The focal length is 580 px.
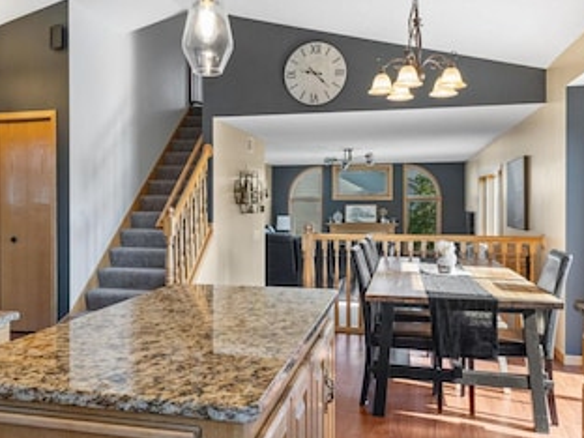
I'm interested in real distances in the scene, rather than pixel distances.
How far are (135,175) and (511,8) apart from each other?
4133 millimetres

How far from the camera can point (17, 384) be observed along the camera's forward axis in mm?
1102

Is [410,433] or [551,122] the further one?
[551,122]

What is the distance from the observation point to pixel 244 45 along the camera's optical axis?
5.73m

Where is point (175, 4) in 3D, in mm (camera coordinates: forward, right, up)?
(5864, -1208, 2195)

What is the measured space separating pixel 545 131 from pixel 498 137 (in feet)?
7.94

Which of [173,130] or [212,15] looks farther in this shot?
[173,130]

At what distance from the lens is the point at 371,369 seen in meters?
3.76

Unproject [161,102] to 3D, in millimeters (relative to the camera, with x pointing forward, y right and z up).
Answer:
(7141, -1635, 1460)

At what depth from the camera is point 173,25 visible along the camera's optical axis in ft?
24.2

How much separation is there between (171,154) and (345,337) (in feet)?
10.9

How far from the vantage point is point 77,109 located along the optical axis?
5.18 meters

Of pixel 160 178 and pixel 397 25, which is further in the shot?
pixel 160 178

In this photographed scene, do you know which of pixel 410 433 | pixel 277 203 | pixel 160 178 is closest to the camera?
pixel 410 433

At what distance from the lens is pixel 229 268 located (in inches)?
253

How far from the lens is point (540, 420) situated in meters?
3.35

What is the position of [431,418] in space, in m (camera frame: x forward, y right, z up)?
(3.53, 0.82, -1.18)

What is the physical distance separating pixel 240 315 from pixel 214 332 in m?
0.25

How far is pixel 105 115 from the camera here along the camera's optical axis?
574 centimetres

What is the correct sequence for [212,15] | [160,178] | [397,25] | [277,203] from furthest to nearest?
[277,203] > [160,178] > [397,25] > [212,15]

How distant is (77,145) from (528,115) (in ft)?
14.3

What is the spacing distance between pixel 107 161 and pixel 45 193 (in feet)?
2.78

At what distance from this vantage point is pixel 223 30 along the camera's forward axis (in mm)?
1834
